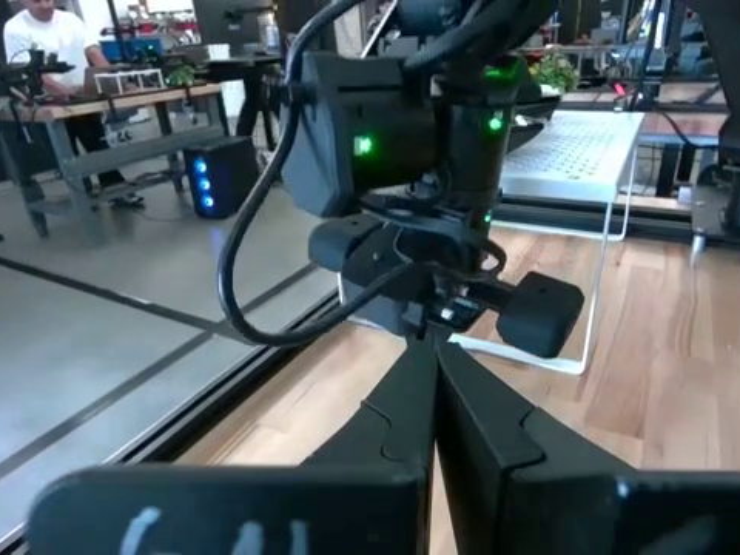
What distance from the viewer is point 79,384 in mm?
1969

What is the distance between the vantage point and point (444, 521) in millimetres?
280

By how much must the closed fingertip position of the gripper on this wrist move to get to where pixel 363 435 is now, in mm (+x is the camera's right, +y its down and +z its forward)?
(-16, 0, -44)

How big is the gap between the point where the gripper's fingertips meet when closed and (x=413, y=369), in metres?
0.022

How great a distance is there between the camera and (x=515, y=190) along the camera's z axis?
35.2cm

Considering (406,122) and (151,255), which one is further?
(151,255)

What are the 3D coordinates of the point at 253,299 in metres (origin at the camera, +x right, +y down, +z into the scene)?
(-0.564, 0.109, 2.464)

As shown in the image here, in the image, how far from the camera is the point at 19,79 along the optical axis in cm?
313.2

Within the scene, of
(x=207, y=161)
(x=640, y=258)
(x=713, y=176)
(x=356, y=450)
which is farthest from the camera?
(x=207, y=161)

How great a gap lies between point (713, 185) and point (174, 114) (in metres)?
4.030

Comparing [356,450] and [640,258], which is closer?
[356,450]

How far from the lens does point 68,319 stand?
2.462 meters

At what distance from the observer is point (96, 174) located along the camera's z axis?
3.623m

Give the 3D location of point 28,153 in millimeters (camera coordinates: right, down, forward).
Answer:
(-2388, -869, 3592)

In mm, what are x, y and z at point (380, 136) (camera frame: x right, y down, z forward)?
(5, -67, 238)

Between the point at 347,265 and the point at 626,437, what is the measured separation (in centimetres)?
22.0

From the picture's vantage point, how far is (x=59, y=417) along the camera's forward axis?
1806 millimetres

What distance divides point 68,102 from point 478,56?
3471 mm

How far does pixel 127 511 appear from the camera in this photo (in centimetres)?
3.5

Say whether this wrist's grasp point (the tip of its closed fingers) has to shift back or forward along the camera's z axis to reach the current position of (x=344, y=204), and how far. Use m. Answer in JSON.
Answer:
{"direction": "forward", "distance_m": 0.132}

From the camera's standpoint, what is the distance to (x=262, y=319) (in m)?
2.283

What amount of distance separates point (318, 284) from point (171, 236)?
4.605 feet

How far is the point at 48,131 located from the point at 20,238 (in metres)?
0.950

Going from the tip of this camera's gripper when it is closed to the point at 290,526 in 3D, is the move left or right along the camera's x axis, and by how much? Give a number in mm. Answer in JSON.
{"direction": "left", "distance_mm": 21}

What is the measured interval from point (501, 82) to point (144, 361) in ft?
6.987

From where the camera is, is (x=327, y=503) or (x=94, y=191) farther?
(x=94, y=191)

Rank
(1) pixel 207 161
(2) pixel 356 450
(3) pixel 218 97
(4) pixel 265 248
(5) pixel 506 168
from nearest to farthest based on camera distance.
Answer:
(2) pixel 356 450, (5) pixel 506 168, (4) pixel 265 248, (1) pixel 207 161, (3) pixel 218 97
